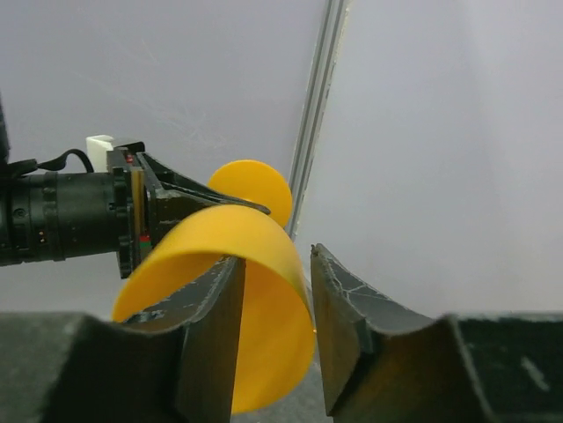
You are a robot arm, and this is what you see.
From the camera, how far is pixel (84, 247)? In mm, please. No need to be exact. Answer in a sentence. Along the camera's viewing axis, pixel (84, 247) is 217 mm out.
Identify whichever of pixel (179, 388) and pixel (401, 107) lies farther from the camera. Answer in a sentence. Out of pixel (179, 388) and pixel (401, 107), the one further from the camera is pixel (401, 107).
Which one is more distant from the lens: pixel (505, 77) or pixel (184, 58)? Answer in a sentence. Of pixel (505, 77) and pixel (184, 58), the one sitting further away is pixel (184, 58).
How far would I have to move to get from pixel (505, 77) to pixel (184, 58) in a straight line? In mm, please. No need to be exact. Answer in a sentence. The Euclidean distance from pixel (505, 77) to pixel (184, 58) measures 457 mm.
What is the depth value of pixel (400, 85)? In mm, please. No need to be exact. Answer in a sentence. The distance between the lens and pixel (400, 85) is 555 mm.
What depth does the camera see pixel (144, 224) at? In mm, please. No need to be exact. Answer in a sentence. The camera is separated from pixel (144, 224) by 213 mm.
